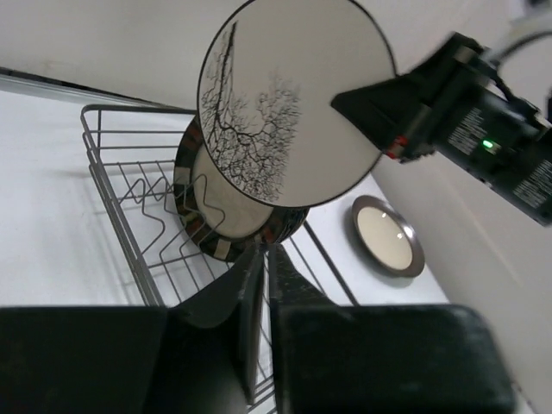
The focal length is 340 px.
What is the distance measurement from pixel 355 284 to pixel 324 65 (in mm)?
457

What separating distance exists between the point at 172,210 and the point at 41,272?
0.193 m

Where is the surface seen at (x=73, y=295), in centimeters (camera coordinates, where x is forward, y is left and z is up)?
(38.1, 23.3, -9.5)

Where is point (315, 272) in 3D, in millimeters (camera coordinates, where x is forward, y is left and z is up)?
(617, -67, -111)

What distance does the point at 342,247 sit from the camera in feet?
2.326

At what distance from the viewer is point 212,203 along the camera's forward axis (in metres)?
0.480

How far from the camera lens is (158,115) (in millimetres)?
633

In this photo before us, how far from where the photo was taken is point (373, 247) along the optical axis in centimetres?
75.1

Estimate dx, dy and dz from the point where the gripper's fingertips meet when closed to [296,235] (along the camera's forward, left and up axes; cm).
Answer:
(49.8, -4.0, -3.0)

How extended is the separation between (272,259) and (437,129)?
0.668 ft

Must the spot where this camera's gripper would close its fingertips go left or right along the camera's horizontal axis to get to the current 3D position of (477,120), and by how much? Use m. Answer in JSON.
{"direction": "right", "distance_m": 0.150}

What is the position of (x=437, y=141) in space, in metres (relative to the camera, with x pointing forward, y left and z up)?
(0.262, -0.124, 0.055)

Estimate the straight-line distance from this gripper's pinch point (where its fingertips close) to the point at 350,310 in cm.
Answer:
11.6

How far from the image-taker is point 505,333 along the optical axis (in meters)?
0.765

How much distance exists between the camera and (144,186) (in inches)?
20.52

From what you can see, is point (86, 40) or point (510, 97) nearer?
point (510, 97)

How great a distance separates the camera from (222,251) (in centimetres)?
47.1

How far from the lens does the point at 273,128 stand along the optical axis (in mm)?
353

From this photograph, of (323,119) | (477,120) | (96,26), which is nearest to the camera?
(477,120)

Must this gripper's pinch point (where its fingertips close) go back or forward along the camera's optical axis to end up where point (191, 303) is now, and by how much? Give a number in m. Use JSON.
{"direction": "back", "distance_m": 0.068}

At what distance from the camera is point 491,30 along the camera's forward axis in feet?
2.470

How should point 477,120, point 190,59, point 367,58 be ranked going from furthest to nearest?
point 190,59, point 367,58, point 477,120

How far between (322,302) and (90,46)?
0.611m

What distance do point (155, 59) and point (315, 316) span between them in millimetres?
655

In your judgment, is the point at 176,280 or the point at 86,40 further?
the point at 86,40

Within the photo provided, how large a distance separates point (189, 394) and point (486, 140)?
0.871 ft
